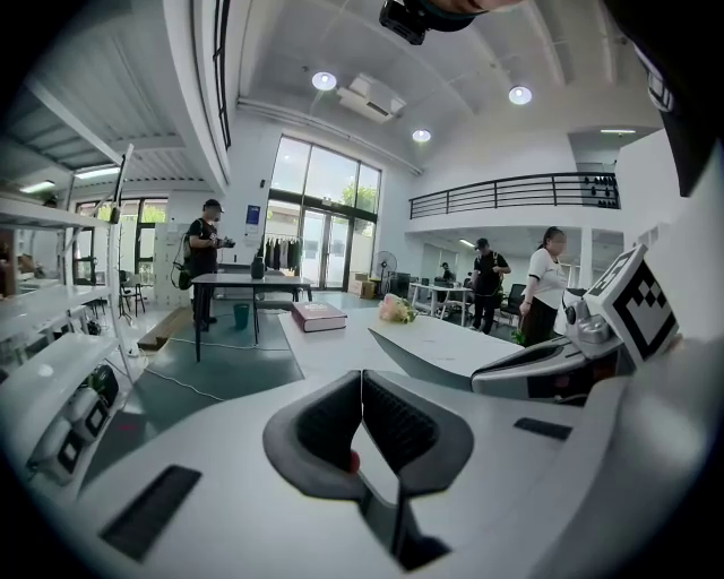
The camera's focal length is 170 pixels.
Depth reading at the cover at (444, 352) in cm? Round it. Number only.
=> 47
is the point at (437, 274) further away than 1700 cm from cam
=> nope
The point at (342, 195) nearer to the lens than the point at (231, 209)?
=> nope
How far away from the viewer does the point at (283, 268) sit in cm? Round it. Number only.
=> 397
